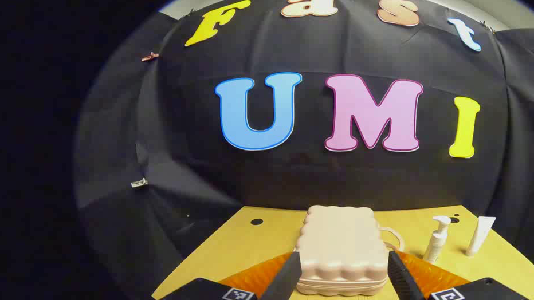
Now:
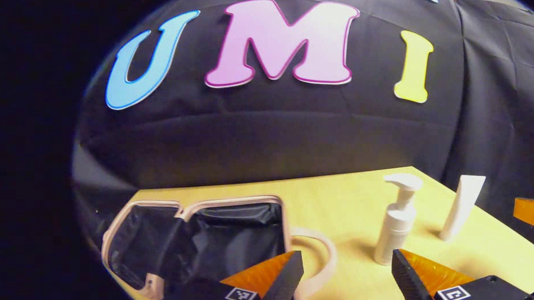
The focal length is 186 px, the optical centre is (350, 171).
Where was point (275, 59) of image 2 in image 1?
[371, 133]
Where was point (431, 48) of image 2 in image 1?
[478, 108]
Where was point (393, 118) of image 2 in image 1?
[448, 171]
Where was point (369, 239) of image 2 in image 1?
[421, 250]
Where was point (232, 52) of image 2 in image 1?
[341, 125]
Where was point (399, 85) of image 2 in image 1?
[452, 147]
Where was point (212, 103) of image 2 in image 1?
[329, 160]
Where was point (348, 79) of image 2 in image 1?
[417, 147]
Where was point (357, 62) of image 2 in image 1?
[422, 131]
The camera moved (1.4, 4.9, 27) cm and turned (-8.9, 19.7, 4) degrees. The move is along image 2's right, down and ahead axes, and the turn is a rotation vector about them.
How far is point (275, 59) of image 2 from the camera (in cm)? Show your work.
Same point in image 1: (371, 133)
Lens distortion: too large to triangulate
Depth: about 33.0 cm
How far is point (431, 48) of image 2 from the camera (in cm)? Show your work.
Same point in image 1: (478, 108)
Lens distortion: too large to triangulate
Depth: about 46.6 cm
